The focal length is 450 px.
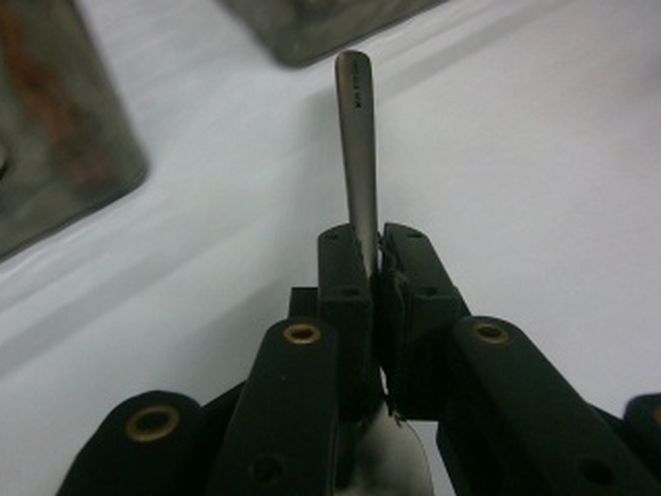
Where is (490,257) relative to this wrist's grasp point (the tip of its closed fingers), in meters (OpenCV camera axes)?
(0.048, -0.004, 0.044)

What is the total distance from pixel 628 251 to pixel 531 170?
0.149ft

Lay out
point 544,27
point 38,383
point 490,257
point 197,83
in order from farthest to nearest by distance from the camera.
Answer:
1. point 544,27
2. point 197,83
3. point 490,257
4. point 38,383

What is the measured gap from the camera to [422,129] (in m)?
0.184

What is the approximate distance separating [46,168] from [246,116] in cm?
7.7

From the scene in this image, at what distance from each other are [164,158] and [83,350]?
0.074 meters

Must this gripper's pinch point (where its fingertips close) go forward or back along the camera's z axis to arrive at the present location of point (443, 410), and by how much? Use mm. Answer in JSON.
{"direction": "back", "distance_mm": 39}

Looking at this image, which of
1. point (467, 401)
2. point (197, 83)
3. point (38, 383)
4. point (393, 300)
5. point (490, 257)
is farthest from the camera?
point (197, 83)

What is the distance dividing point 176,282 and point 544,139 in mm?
154

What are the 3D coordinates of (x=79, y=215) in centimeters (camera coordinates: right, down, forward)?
(-8.5, -1.1, 15.1)

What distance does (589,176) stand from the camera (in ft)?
0.584

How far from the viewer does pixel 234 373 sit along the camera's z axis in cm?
13.3

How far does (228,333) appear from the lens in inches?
5.46

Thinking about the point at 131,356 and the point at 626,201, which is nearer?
the point at 131,356

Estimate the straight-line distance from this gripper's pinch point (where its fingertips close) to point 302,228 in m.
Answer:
0.050

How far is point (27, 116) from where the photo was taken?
0.374ft

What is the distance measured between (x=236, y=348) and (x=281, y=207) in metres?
0.053

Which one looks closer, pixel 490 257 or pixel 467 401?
pixel 467 401

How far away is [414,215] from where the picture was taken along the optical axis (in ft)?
0.536

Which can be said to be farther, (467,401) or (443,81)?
(443,81)

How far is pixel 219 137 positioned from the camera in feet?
0.572

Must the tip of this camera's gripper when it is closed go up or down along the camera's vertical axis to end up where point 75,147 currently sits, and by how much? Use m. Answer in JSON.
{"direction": "up", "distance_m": 0.037}

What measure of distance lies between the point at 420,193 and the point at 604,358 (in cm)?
8.2

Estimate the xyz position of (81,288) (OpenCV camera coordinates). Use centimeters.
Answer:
(-8.0, 1.3, 14.2)

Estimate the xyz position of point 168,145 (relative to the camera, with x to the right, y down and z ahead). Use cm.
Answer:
(-6.2, -3.9, 17.1)

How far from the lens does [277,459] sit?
4.8 cm

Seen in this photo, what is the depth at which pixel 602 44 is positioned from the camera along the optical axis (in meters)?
0.217
